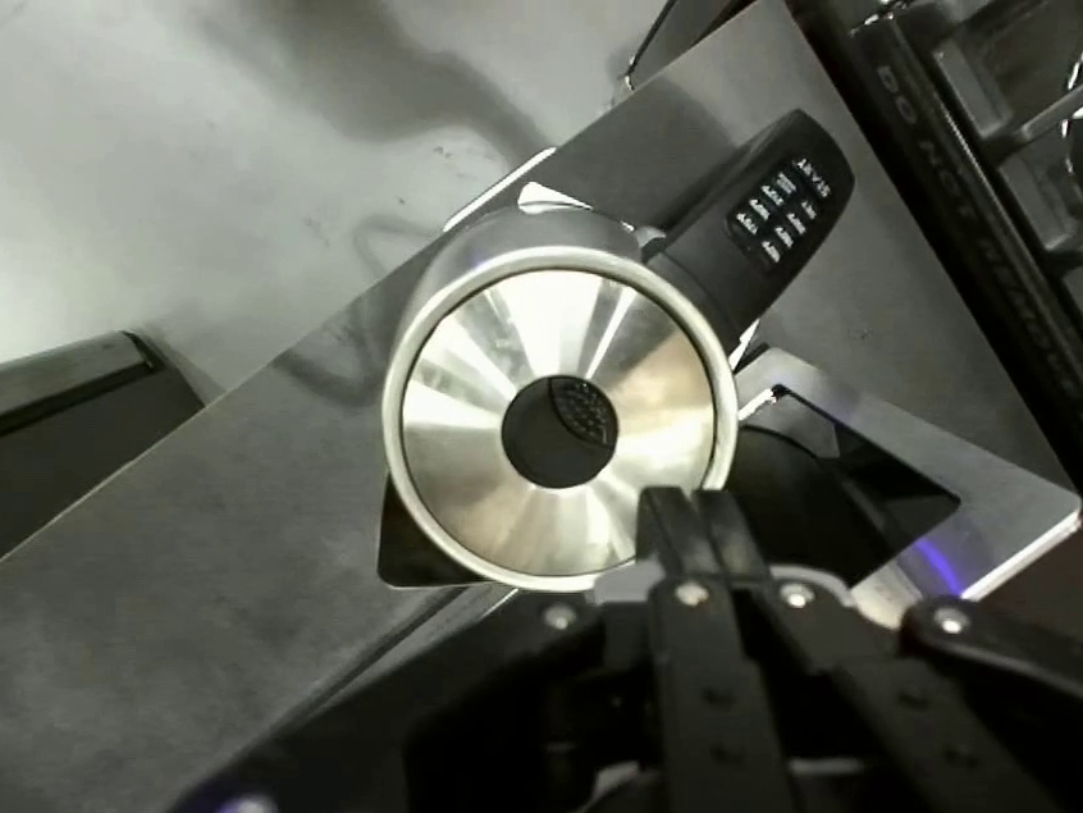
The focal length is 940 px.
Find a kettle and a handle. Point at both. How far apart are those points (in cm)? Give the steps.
Kettle: at (561, 405), depth ≈ 30.1 cm
Handle: at (738, 247), depth ≈ 30.5 cm
Offset across the image ≈ 7.7 cm
Depth offset = 30.5 − 30.1 = 0.4 cm
Distance = √(offset across the image² + depth offset²) = √(7.7² + 0.4²) = 7.7 cm
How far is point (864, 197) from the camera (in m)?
0.505
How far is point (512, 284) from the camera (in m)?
0.299
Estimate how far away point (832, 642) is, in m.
0.116
